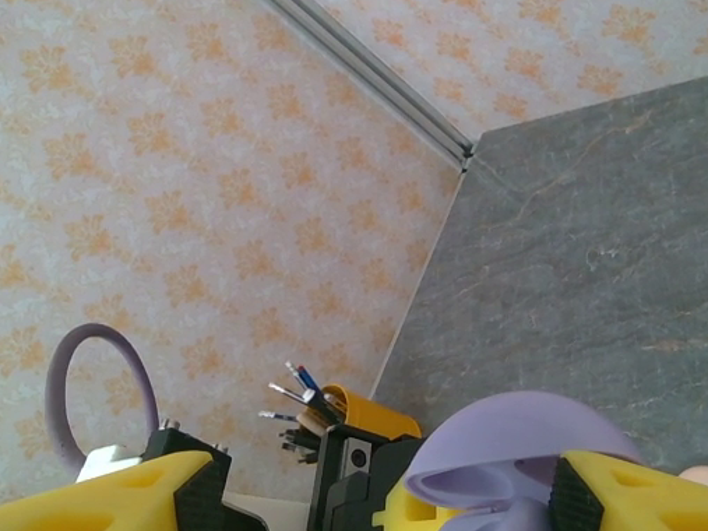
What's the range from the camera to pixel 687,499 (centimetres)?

6.9 centimetres

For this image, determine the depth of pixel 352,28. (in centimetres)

77.7 centimetres

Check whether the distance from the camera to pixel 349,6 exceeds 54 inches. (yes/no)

No

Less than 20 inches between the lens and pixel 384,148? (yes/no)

No

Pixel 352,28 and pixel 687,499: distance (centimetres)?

79.8 centimetres

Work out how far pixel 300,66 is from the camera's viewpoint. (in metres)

0.778 metres

